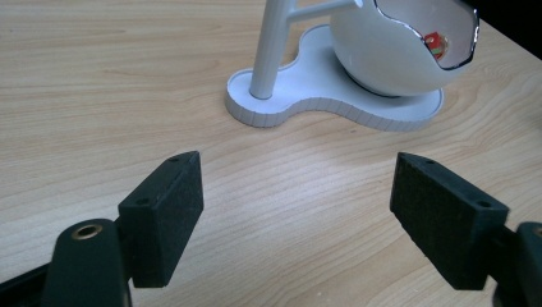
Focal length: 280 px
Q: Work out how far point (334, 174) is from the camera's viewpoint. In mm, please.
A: 220 millimetres
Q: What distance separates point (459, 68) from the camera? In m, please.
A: 0.225 metres
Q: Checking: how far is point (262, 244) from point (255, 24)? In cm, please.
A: 26.0 centimetres
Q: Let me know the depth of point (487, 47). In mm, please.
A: 452 millimetres
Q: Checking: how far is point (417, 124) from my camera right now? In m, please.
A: 0.269 metres
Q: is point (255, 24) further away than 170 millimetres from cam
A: yes
